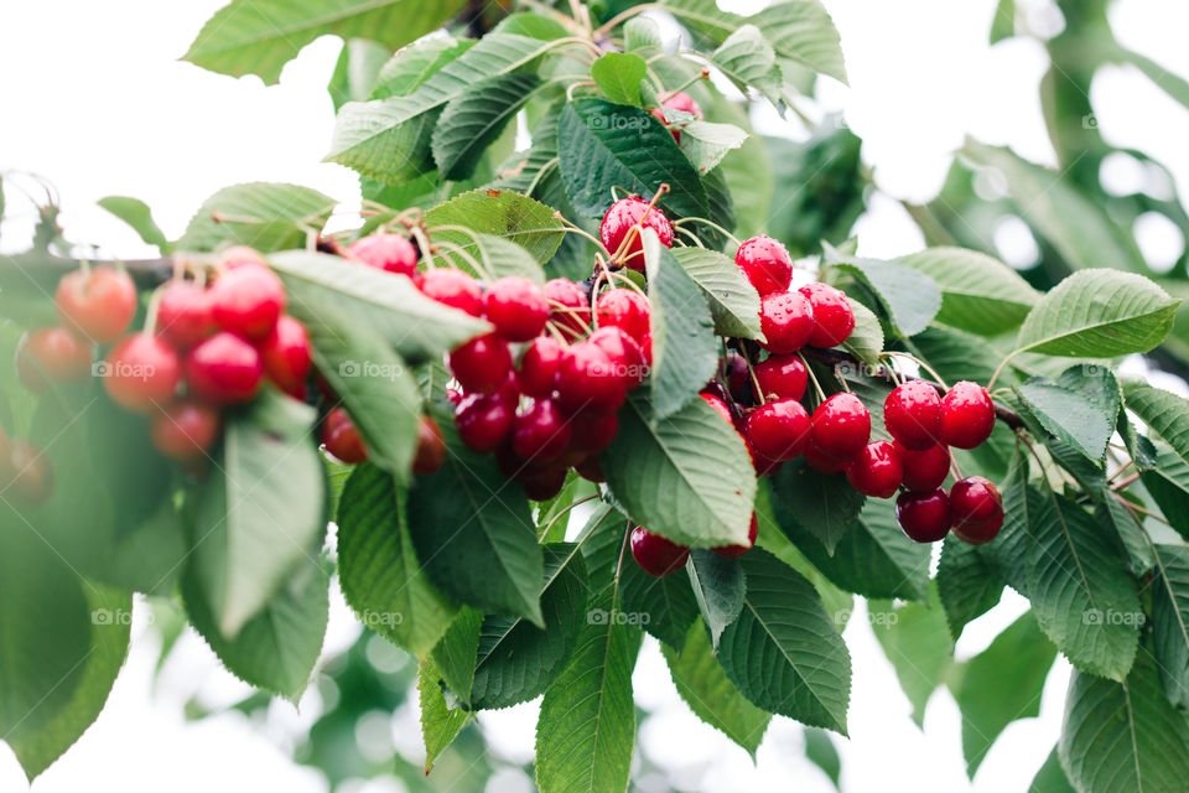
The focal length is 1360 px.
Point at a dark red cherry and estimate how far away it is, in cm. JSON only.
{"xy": [627, 223], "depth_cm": 47.3}
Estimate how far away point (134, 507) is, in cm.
33.8
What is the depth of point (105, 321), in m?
0.34
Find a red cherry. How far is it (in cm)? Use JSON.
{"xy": [97, 302], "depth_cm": 33.7}
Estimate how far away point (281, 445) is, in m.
0.31
